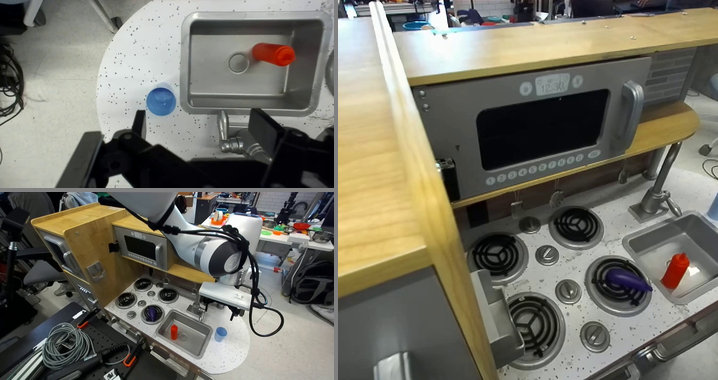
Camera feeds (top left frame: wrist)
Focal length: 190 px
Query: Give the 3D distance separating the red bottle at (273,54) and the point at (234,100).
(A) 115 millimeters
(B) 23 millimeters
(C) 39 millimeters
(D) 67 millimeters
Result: A
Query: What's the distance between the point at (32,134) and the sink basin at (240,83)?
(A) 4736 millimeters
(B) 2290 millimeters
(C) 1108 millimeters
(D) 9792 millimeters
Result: C
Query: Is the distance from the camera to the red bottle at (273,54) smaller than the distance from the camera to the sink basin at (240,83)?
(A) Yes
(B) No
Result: A
